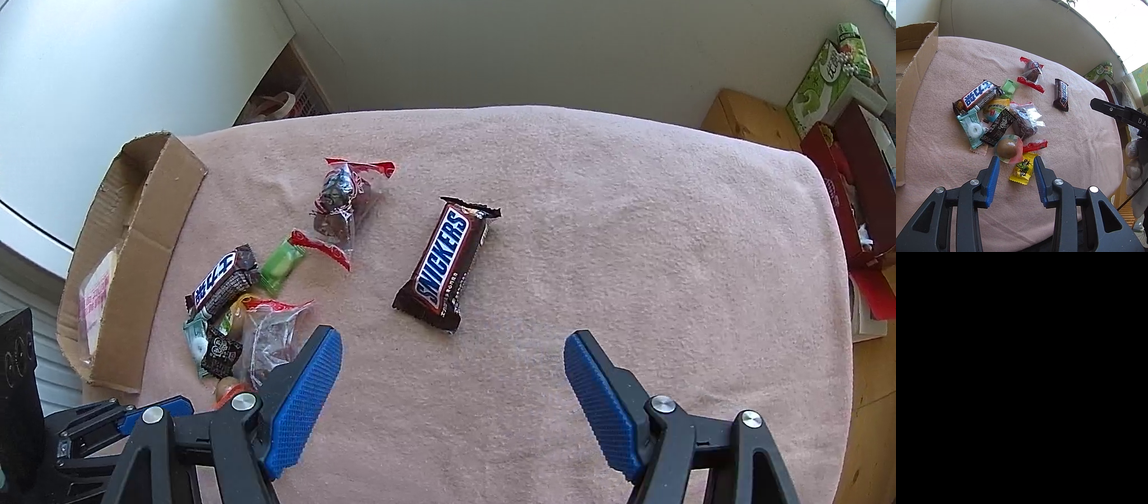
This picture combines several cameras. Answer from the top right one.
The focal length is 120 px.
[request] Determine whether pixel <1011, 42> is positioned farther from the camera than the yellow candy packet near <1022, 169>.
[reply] yes
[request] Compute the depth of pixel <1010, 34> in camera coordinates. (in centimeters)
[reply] 53.2
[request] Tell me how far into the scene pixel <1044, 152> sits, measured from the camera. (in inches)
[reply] 7.6
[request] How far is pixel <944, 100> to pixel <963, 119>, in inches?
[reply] 1.9
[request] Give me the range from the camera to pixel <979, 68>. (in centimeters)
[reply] 18.7
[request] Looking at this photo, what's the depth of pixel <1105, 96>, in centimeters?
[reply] 41.5
